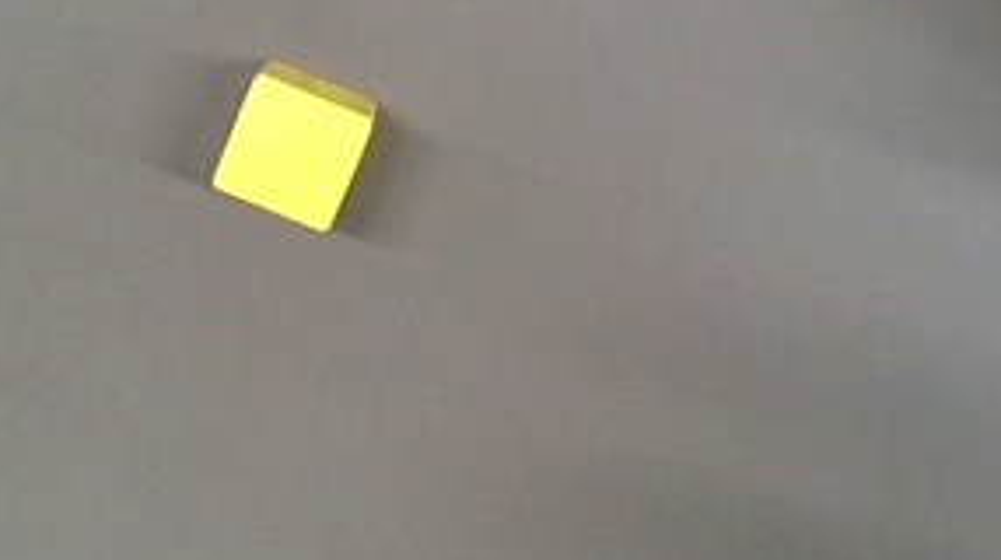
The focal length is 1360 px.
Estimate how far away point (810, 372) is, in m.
0.58
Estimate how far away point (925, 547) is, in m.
0.59
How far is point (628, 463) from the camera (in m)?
0.59
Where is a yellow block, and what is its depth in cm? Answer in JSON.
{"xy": [299, 138], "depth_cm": 52.3}
